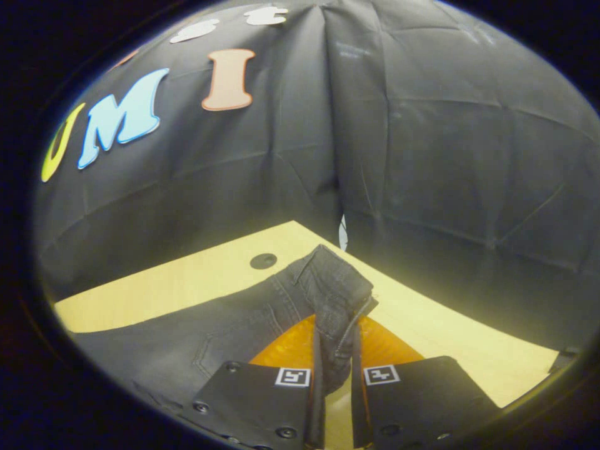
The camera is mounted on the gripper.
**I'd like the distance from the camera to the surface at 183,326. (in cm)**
Roughly 18 centimeters.

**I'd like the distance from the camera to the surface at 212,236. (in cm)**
Roughly 59 centimeters.

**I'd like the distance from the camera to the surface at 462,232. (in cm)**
Roughly 39 centimeters.

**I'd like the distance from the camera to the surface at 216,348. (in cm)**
Roughly 14 centimeters.

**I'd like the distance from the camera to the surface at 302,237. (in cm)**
Roughly 39 centimeters.

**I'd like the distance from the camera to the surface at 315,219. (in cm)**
Roughly 72 centimeters.

